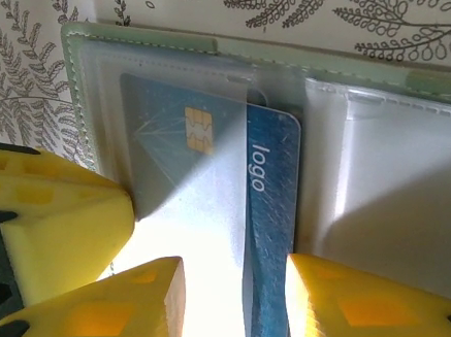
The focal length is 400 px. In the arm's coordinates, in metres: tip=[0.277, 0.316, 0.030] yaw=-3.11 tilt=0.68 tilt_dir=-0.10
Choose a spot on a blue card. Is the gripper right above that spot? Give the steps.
Blue card: at (272, 183)
Going straight down, the gripper lands at: (269, 243)
Offset right in the picture ≈ 0.001 m
Offset up in the picture ≈ 0.019 m
Picture right, in the arm's axes = (cos(yaw), sin(yaw)) = (cos(-3.11), sin(-3.11)) = (-1.000, -0.032)
Picture up, in the arm's axes = (-sin(yaw), cos(yaw)) = (0.032, -1.000)
Move = offset right × picture right + offset up × picture up = 0.001 × (-1.000, -0.032) + 0.019 × (0.032, -1.000) = (0.000, -0.019) m
New position = tip + move = (0.277, 0.316) + (0.000, -0.019) = (0.277, 0.297) m
Length of the move = √(0.000² + (-0.019)²) = 0.019 m
Lined up (within 0.02 m)? 0.019 < 0.02, so yes
